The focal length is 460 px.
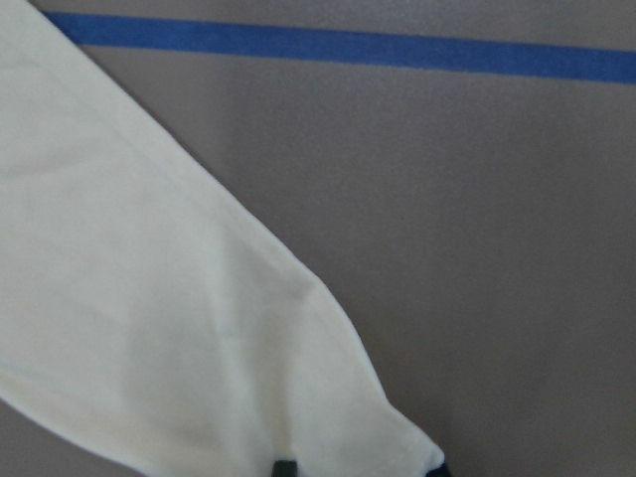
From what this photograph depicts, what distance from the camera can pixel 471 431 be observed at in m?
0.152

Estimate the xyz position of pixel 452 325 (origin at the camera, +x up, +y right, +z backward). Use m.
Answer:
(-0.029, 0.044, -0.151)

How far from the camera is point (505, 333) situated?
0.150 m

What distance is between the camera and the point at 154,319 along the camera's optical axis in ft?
0.512

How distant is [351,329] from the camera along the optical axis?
0.499 ft

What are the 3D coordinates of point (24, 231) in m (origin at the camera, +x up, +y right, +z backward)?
(0.002, -0.102, -0.158)

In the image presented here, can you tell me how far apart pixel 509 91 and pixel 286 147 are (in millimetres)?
74

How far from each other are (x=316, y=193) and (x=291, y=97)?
0.033 meters

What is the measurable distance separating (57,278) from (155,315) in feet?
0.120

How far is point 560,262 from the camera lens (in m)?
0.149

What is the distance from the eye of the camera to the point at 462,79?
5.87 inches

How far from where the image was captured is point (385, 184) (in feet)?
0.496

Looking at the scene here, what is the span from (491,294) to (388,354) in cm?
3.9

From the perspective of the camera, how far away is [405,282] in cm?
15.2

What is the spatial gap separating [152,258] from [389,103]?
94 mm

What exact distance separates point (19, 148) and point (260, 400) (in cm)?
11.9

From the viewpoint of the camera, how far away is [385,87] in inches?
5.93

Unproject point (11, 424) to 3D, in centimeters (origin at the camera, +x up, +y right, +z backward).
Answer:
(-6.7, -10.9, -16.2)
